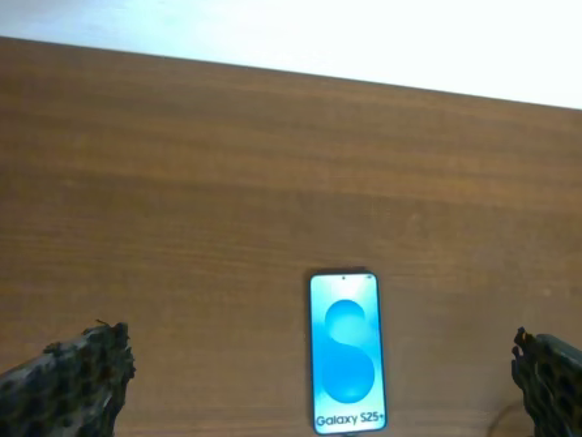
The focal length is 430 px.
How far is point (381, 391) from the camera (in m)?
0.43
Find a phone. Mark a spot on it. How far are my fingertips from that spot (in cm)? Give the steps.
Where the fingertips would meet: pixel (328, 353), depth: about 9.5 cm
Phone: pixel (347, 351), depth: about 44.0 cm
Forward = object depth - fingertip depth = 44.0 - 9.5 = 34.5 cm
Right of the fingertips: about 1.7 cm
Down from the fingertips: about 12.0 cm
Straight-line distance = sqrt(forward^2 + right^2 + down^2) = sqrt(34.5^2 + 1.7^2 + 12.0^2) = 36.6 cm
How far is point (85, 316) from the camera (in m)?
0.41
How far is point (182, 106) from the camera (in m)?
0.49
